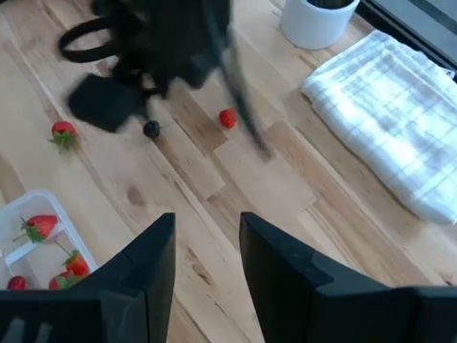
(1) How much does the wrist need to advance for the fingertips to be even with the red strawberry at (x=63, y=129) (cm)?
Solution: 32.3
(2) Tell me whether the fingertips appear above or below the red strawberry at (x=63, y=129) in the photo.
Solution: below
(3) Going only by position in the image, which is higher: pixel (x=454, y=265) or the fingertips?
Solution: the fingertips
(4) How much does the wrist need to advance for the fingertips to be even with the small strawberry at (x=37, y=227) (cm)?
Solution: 23.4
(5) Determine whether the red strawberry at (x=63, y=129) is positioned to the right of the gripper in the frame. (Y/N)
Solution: N
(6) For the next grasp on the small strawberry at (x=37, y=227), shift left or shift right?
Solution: left
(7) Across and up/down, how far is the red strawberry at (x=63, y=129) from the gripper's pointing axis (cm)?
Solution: 17.6 left, 3.7 down
